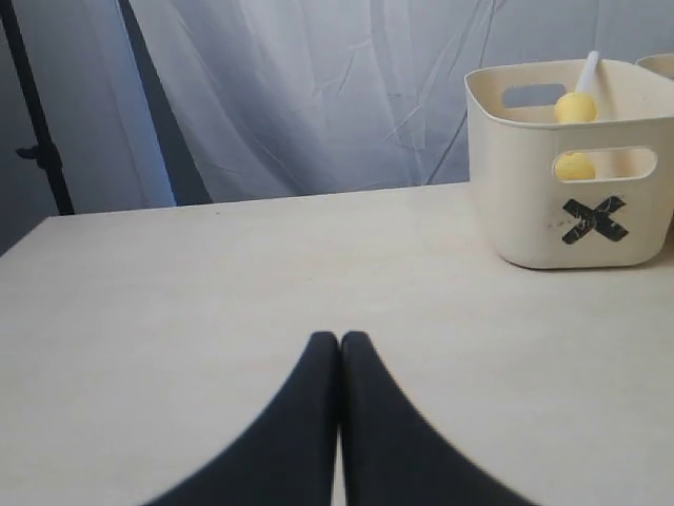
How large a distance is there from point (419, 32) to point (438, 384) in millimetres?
544

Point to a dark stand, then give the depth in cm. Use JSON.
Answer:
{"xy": [36, 128], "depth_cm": 75.5}

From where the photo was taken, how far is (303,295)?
19.71 inches

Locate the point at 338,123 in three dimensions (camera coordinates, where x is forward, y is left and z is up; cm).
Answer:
(84.4, -0.4, 17.2)

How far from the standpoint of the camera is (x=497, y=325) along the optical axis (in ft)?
1.431

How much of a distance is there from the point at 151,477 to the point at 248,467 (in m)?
0.319

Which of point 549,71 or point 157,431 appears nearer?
point 157,431

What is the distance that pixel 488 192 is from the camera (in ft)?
1.687

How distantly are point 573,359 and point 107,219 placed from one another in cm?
58.9

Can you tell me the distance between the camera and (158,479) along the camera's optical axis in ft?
1.102

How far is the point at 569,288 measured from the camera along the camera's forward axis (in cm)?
47.1

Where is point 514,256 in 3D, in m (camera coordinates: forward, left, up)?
(0.502, -0.172, -0.026)

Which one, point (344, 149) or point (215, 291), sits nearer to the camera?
point (215, 291)

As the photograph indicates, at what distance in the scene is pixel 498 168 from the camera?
1.557 feet

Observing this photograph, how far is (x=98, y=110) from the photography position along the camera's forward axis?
994mm

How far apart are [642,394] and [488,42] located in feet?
1.797

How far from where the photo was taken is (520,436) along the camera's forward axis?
0.339 meters

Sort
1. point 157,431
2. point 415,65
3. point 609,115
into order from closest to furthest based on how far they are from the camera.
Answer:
point 157,431 < point 609,115 < point 415,65
